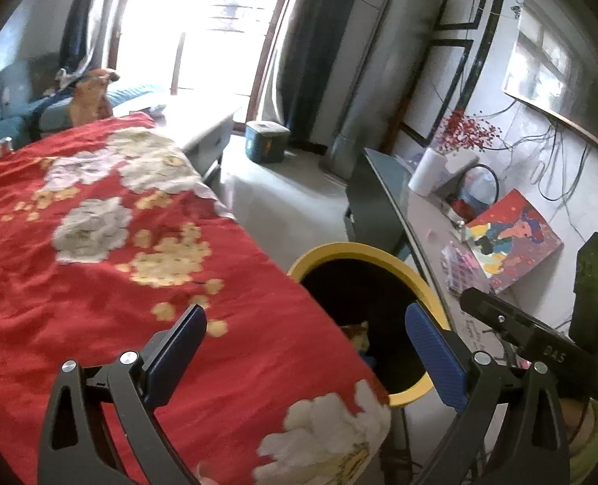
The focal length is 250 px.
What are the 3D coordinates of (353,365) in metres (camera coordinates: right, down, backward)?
(0.047, 0.107, -0.191)

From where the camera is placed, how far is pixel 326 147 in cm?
199.4

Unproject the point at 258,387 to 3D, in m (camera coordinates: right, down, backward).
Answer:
(-0.029, 0.104, -0.153)

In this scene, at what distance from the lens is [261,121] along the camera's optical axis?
1.700 m

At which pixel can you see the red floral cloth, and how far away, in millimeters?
(104,246), 201 millimeters

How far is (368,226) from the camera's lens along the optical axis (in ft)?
3.260

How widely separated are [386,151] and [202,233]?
1772mm

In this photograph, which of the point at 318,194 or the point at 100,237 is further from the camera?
the point at 318,194

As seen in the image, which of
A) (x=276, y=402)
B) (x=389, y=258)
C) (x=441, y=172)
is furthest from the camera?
(x=441, y=172)

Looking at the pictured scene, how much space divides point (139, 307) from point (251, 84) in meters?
2.229

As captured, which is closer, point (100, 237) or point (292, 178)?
point (100, 237)

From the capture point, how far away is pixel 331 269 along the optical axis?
0.400 m

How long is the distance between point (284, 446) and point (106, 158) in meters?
0.469

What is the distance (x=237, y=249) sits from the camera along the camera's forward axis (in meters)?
0.251

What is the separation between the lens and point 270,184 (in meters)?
1.500

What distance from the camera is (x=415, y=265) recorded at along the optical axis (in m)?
0.647

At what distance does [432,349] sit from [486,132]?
3.188 ft

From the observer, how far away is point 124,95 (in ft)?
3.550
